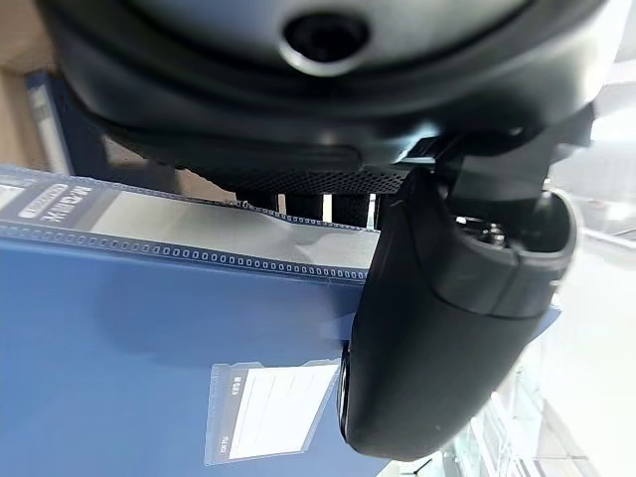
### Distance of pixel x=352, y=253 from the lens? Use a full sentence.
In camera coordinates, pixel x=352, y=253 has a depth of 10.8 centimetres.

### Distance of pixel x=62, y=459 from the lens? Use a full sentence.
In camera coordinates, pixel x=62, y=459 has a depth of 13.2 centimetres.

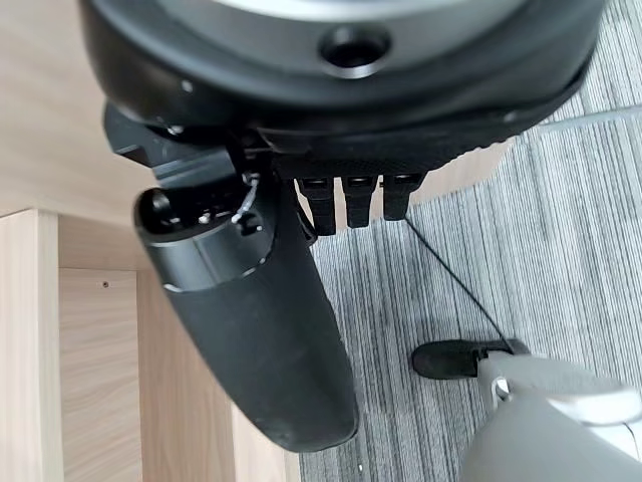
### Distance of pixel x=469, y=14 from the lens? Use a full sentence.
In camera coordinates, pixel x=469, y=14 has a depth of 4.0 centimetres.

### Distance of pixel x=559, y=245 from the lens? Use a full sentence.
In camera coordinates, pixel x=559, y=245 has a depth of 53.0 centimetres.

